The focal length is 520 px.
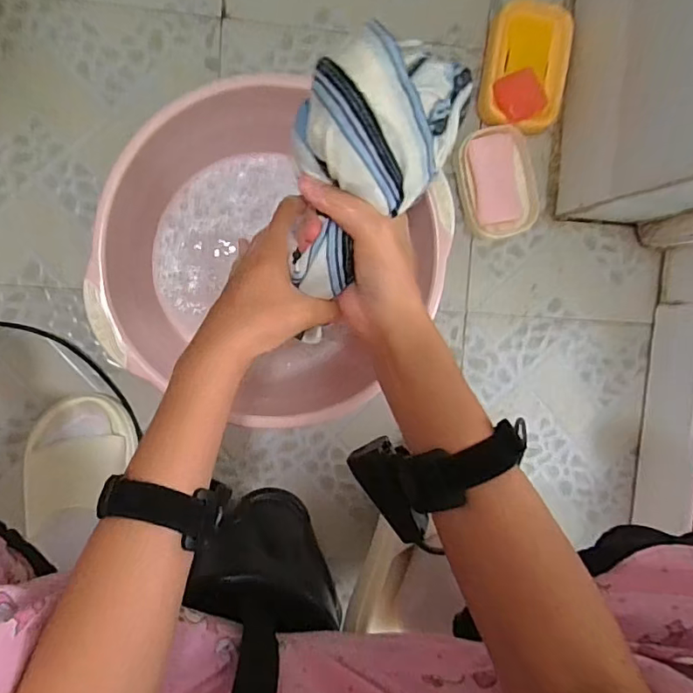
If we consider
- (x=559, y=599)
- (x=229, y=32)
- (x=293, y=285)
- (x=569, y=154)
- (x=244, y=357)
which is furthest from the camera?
(x=569, y=154)

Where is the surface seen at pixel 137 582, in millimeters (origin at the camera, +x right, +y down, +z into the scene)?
(-110, 124, 258)

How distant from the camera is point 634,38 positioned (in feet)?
1.770

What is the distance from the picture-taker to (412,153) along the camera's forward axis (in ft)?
1.042

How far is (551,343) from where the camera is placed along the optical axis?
2.152ft

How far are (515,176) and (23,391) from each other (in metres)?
0.593

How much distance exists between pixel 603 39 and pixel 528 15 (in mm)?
83

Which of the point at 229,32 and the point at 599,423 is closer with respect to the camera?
the point at 229,32

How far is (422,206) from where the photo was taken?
19.18 inches

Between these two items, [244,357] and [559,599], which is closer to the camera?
[559,599]

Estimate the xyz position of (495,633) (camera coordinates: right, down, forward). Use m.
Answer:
(0.081, 0.161, 0.300)

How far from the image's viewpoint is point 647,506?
2.199 feet

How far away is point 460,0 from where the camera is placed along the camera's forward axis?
0.610 meters

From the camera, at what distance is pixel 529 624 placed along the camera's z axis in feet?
0.938

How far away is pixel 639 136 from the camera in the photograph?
52.8 centimetres

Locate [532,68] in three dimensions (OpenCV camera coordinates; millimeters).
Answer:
(197, -301, 601)

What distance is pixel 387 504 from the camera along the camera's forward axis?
1.199 feet

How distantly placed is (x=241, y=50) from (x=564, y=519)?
2.195ft

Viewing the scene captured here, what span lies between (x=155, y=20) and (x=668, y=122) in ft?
1.667

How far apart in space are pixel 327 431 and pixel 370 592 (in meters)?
0.175

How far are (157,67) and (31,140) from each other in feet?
0.508

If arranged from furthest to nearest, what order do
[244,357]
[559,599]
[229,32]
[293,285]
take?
[229,32] > [293,285] > [244,357] > [559,599]

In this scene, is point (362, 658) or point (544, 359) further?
point (544, 359)
